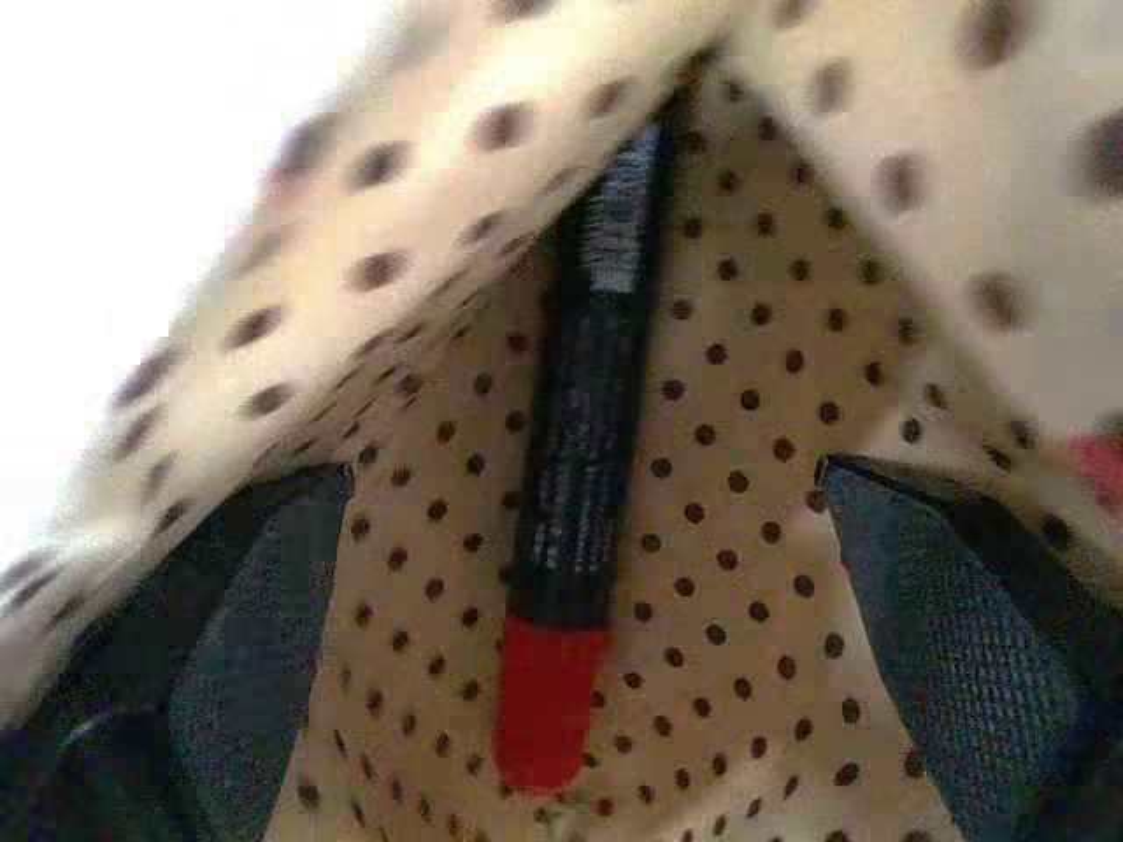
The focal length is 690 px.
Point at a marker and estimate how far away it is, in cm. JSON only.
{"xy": [572, 527], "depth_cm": 12.8}
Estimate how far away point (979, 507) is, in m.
0.075
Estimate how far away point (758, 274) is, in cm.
12.7
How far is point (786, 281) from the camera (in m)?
0.126
